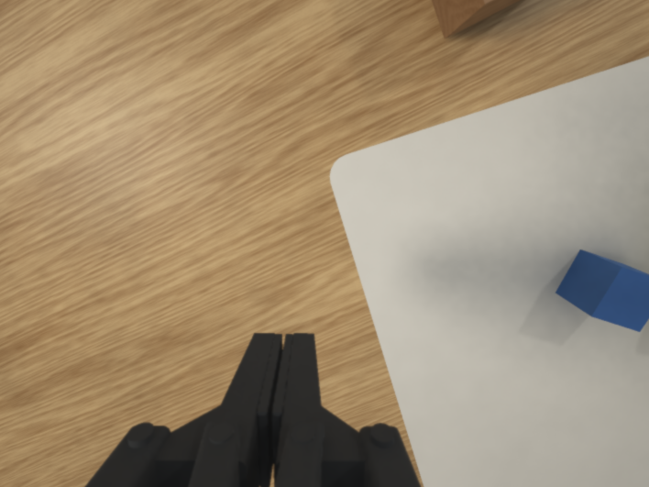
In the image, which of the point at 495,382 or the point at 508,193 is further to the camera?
the point at 495,382

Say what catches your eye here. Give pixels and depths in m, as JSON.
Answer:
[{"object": "cube", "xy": [609, 291], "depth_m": 0.177}]

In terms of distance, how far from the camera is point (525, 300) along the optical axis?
8.31 inches

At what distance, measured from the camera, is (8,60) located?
17.3cm

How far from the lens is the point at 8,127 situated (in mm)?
183

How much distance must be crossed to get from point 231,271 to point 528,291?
0.601 ft

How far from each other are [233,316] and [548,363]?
0.209 meters

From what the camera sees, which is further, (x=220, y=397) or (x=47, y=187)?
(x=220, y=397)

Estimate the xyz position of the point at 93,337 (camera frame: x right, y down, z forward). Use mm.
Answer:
(-151, 61, 220)

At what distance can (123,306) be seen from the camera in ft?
0.701

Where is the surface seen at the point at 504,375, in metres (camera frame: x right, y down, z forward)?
(0.121, 0.088, 0.227)

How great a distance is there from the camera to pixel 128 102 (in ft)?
0.587

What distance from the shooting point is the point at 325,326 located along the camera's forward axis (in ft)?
0.713

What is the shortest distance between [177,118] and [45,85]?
69mm

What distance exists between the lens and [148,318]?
216mm

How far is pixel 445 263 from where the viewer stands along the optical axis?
0.670ft

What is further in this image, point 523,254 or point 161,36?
point 523,254

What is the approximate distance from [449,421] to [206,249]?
0.203 meters
